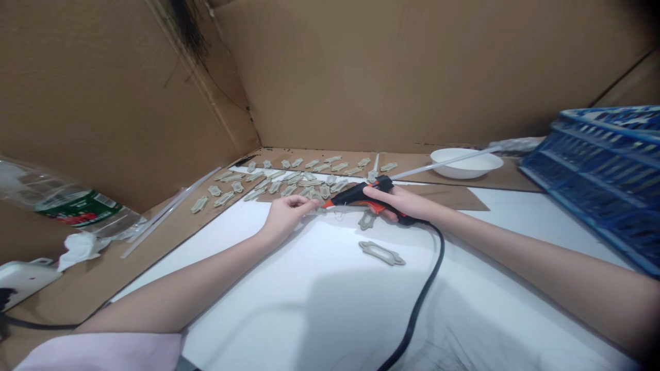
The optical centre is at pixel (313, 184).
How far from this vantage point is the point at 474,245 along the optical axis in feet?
0.652

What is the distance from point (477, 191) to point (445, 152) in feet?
0.398

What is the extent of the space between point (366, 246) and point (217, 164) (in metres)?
0.500

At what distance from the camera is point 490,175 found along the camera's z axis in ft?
1.156

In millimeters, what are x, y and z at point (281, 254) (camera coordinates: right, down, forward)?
(-48, 139, 245)

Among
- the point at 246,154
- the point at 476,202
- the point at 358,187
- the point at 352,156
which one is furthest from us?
the point at 246,154

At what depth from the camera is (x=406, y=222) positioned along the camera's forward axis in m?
0.250

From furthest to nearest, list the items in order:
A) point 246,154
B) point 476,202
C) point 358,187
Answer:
point 246,154
point 476,202
point 358,187

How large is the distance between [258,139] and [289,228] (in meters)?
0.537

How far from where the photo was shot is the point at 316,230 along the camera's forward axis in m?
0.277

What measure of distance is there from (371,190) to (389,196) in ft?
0.092

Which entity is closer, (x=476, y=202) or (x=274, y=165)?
(x=476, y=202)

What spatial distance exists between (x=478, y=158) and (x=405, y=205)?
245 millimetres

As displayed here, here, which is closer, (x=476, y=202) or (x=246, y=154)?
(x=476, y=202)

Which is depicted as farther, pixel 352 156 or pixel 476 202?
pixel 352 156

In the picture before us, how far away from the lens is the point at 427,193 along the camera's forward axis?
1.096 feet

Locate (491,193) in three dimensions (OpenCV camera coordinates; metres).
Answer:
(0.338, 0.021, 0.309)

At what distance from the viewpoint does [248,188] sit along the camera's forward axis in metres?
0.406

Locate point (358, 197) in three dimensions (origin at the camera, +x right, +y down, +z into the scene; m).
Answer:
(0.074, 0.028, 0.263)

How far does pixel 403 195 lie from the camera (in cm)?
23.7

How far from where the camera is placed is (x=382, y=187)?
24.7 cm

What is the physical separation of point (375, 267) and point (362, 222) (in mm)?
87

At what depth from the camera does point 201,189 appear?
0.413 meters
